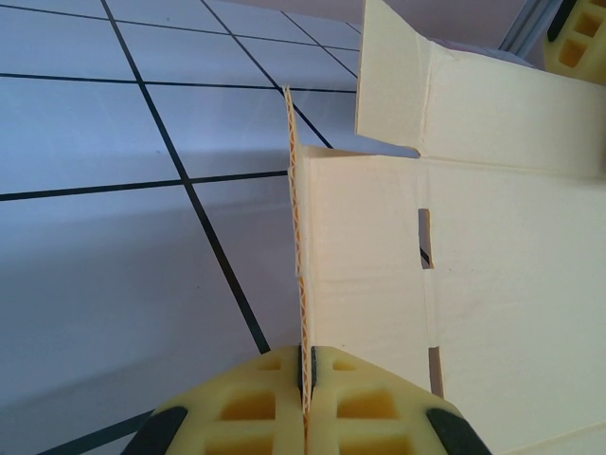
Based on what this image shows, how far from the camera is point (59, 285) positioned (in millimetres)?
125

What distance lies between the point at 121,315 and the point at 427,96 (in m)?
0.13

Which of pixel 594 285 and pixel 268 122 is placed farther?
pixel 268 122

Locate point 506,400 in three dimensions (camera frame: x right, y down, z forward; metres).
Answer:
(0.070, 0.059, 0.127)

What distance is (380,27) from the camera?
0.11m

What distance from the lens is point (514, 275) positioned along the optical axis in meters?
0.14

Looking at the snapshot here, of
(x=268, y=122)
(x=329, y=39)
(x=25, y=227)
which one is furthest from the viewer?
(x=329, y=39)

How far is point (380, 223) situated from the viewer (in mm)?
122

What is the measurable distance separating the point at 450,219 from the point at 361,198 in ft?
0.12

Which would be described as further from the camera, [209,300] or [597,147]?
[597,147]

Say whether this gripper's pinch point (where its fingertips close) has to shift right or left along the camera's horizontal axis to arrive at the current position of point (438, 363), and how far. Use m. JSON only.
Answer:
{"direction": "right", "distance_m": 0.043}

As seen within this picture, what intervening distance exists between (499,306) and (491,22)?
731 mm

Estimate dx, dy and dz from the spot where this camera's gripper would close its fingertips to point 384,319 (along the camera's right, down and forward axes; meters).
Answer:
(0.025, -0.006, 0.023)

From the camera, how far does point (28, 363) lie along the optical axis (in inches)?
4.16

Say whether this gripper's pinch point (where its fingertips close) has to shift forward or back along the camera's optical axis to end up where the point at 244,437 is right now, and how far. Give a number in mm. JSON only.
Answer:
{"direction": "back", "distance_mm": 36}

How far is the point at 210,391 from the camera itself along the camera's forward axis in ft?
0.23

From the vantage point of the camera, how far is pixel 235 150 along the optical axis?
8.32 inches

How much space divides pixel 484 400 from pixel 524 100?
111mm

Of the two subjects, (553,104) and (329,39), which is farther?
(329,39)

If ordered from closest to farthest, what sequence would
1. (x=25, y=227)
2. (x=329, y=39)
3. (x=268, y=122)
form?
(x=25, y=227)
(x=268, y=122)
(x=329, y=39)

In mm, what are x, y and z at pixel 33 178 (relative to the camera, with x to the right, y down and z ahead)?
(-111, -21, 154)

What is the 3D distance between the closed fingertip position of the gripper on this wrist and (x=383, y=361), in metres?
0.03

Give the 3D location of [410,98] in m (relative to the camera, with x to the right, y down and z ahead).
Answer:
(0.036, -0.043, 0.123)

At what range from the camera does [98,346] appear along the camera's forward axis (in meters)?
0.11

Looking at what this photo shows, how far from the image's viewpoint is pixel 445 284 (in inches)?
4.98

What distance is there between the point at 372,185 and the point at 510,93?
2.68 inches

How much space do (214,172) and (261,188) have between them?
2.5 centimetres
